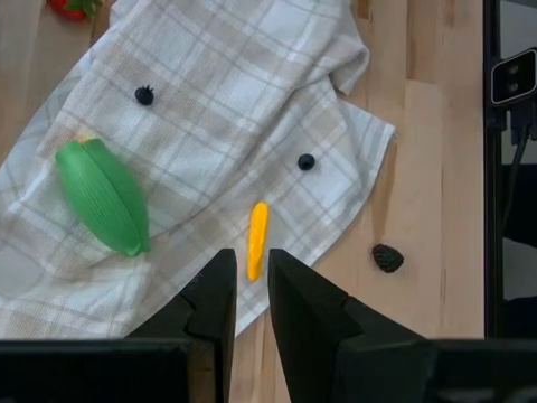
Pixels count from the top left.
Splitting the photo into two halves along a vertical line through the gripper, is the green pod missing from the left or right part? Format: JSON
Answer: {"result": "right"}
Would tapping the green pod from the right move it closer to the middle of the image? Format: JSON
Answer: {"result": "no"}
